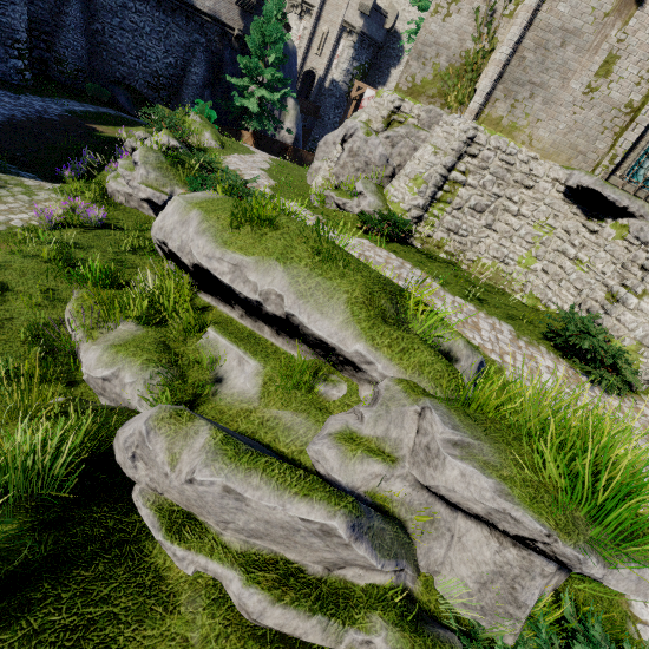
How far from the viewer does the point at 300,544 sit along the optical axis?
9.70 ft

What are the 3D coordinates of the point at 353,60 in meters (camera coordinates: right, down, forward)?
(3.26, -30.05, 44.04)

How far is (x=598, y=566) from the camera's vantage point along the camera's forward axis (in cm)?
275

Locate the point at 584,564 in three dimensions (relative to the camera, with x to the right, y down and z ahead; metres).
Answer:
(1.87, 1.73, 2.70)

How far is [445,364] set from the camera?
4.81 metres

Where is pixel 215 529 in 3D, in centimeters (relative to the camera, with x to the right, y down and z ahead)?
(-95, 178, 321)

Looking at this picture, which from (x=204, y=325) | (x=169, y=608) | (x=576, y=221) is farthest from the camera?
(x=576, y=221)

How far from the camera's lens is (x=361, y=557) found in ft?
9.51

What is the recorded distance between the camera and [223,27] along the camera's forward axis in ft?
93.7

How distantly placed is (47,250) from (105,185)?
478 centimetres

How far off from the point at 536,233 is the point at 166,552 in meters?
14.5

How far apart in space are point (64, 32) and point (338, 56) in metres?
28.0

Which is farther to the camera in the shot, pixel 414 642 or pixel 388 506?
pixel 388 506

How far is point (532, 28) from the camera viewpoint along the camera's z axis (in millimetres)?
12431

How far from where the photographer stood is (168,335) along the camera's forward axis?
668 cm

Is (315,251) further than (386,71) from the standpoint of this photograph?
No

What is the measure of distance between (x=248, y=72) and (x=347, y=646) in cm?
3120

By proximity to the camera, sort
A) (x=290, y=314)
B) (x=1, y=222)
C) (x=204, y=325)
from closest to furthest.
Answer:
1. (x=290, y=314)
2. (x=204, y=325)
3. (x=1, y=222)

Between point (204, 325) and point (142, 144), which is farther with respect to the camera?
point (142, 144)

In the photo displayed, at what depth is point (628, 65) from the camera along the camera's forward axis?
1224 centimetres

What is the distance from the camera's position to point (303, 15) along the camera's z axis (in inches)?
1690

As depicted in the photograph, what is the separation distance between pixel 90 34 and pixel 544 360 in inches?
1407

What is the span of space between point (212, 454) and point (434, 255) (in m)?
12.5
